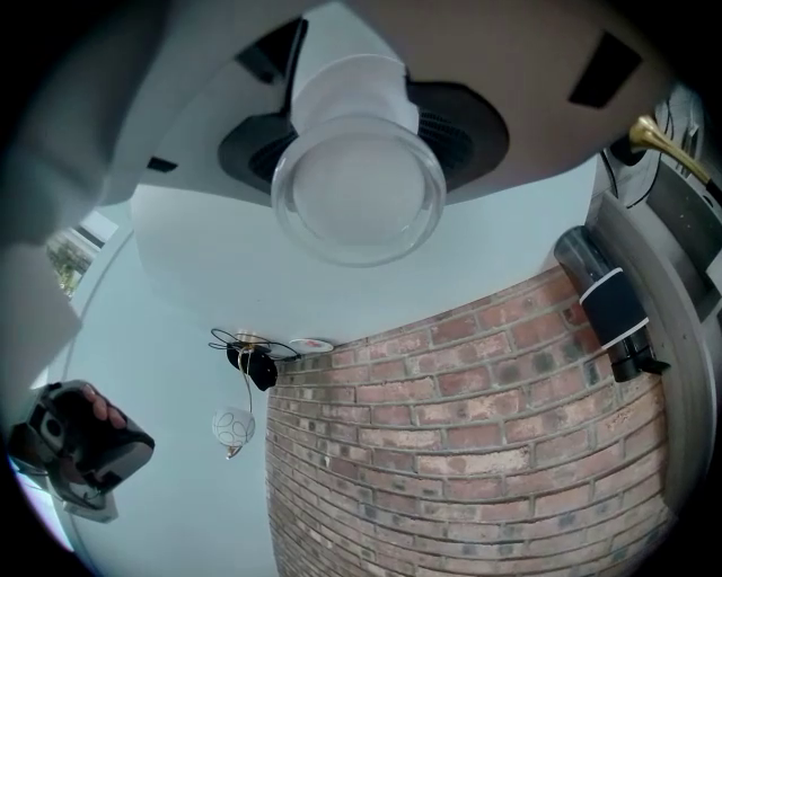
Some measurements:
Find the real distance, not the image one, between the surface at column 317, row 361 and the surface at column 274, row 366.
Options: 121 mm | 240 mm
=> 240 mm
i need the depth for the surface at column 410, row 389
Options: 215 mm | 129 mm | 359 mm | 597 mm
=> 359 mm
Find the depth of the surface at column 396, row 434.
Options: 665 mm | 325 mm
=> 325 mm
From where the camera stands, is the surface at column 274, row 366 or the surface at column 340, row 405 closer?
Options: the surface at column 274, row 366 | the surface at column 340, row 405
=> the surface at column 340, row 405
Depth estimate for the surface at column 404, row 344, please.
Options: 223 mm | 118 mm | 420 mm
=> 420 mm
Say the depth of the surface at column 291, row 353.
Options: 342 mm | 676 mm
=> 676 mm
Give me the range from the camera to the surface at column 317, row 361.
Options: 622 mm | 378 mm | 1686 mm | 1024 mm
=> 622 mm
